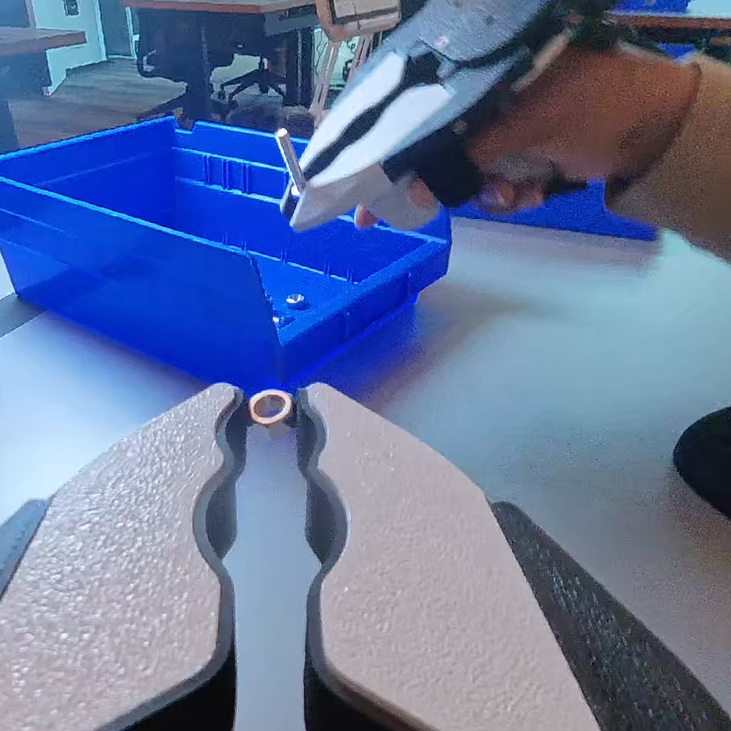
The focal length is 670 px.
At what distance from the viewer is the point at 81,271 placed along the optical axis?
1.461 ft

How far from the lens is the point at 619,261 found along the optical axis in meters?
0.644

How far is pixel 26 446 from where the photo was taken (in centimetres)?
35.5

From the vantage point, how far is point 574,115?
33.8cm

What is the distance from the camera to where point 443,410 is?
0.419m

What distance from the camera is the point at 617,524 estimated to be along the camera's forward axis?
1.119 ft

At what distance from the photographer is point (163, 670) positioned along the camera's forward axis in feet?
0.215

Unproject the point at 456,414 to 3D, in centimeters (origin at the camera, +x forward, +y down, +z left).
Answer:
(41.7, 3.3, -5.1)

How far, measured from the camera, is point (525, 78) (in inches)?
12.20

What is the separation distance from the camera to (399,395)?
433 millimetres

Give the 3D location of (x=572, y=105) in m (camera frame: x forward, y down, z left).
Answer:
(0.335, -0.114, -0.089)
